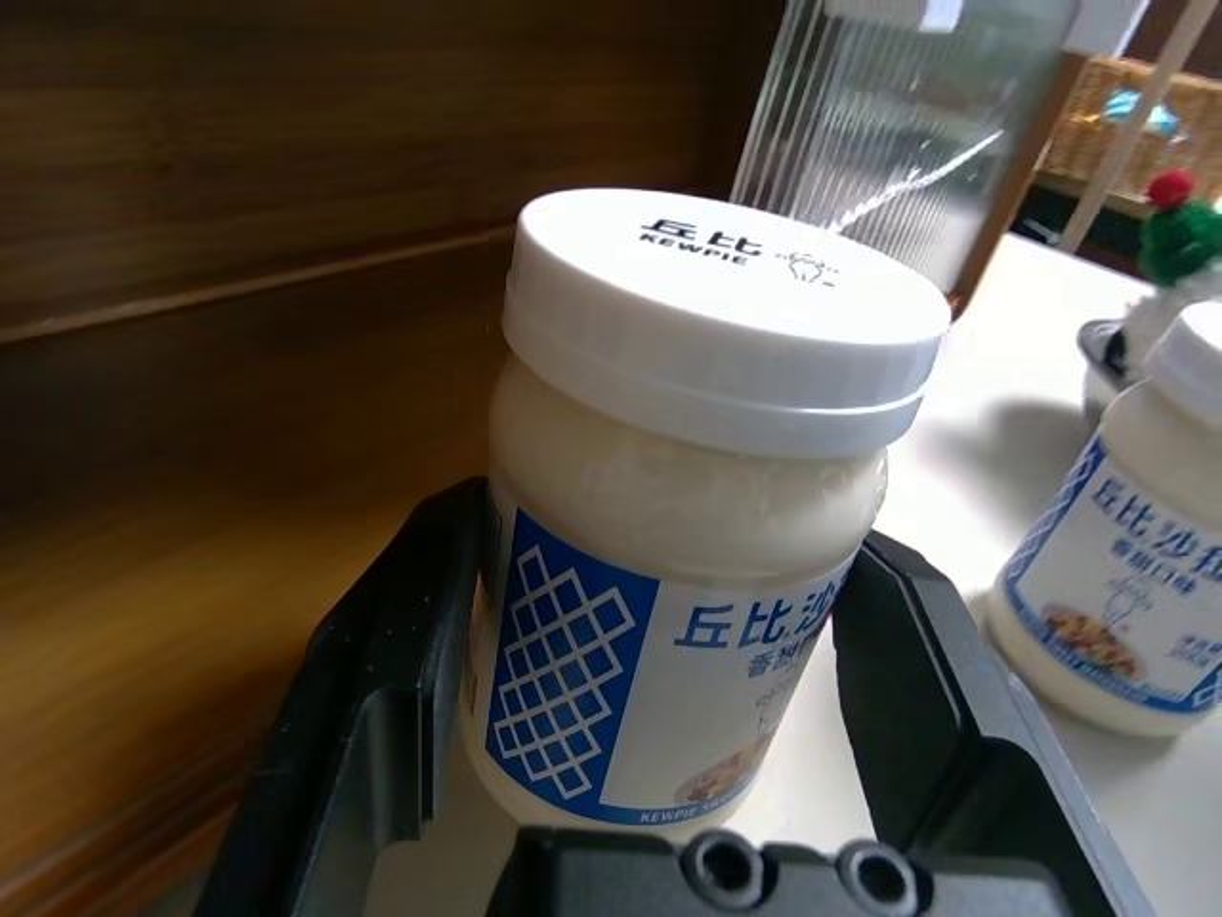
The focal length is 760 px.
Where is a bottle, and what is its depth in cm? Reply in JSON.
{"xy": [715, 373], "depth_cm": 7.0}
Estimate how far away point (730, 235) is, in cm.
9.4
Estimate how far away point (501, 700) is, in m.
0.10
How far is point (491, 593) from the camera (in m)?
0.10
